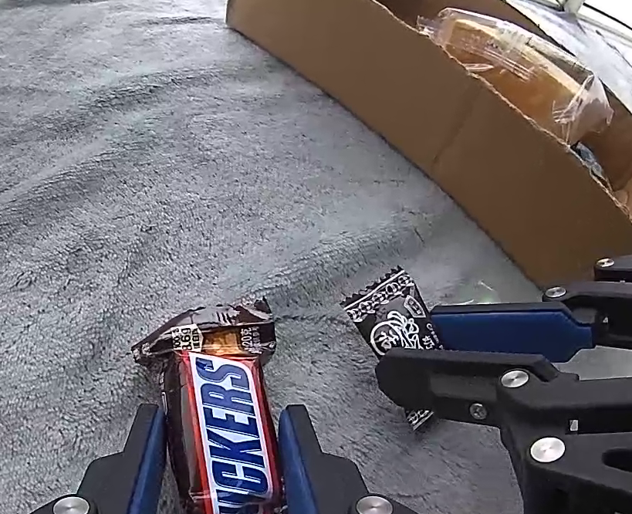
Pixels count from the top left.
How far from the camera would you say the spot at <390, 15> is? Use centimetres. Leave out the unit.
18.6

How far from the camera would you say the spot at <217, 505> is? Use centimetres. Leave out the unit.
9.2

How far from the camera would you say the spot at <365, 11> is? Use centimetres. Leave out the unit.
19.2

How far from the camera would you say the spot at <349, 416> is? Use centimetres. Leave out the unit.
14.5

How far from the camera would you say the spot at <393, 322> is? Use centimetres. Leave out the unit.
14.8

